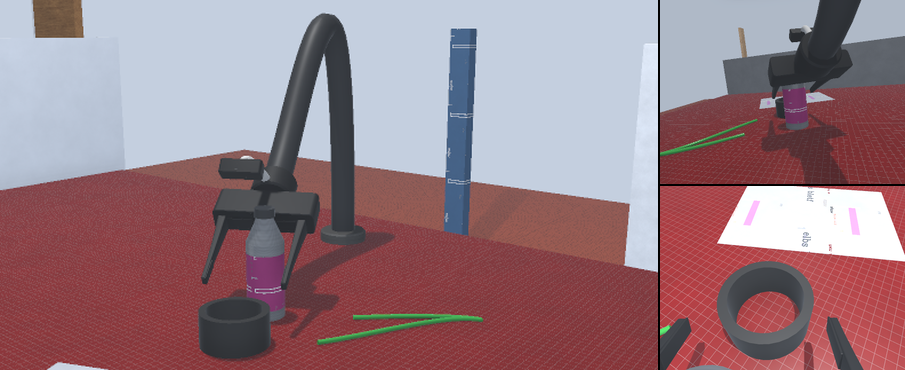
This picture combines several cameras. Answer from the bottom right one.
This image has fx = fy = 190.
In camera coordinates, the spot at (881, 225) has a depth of 33.5 cm.
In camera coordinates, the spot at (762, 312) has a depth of 22.8 cm.
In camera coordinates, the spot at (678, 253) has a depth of 29.1 cm.
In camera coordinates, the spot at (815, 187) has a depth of 42.2 cm.
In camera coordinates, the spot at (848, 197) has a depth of 39.4 cm.
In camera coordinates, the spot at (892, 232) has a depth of 32.2 cm.
